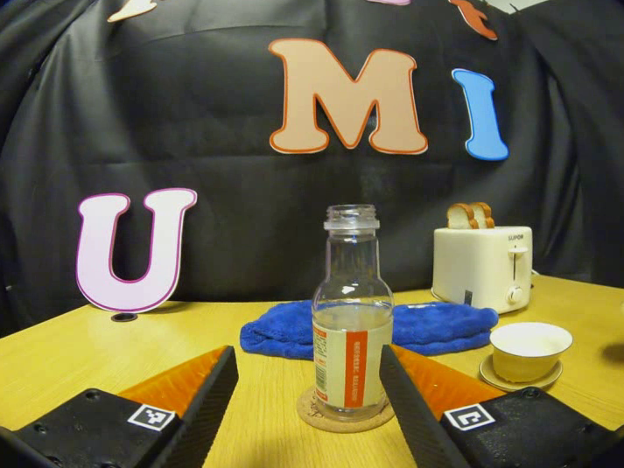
Prompt: What is the distance between the camera and the point at (422, 413)?
Response: around 0.075 metres

Prompt: What is the distance between the camera and the point at (219, 326)?
Response: around 0.422 metres

Prompt: What is the distance between the camera and the point at (97, 338)?
Response: around 0.309 metres

Prompt: What is the distance between the camera and the blue towel @ (433, 326)?
Response: around 0.305 metres

Prompt: What is the distance between the camera and the coaster @ (347, 418)?
Response: around 0.168 metres

Prompt: What is the distance between the camera and the point at (489, 123)?
Response: around 0.572 metres

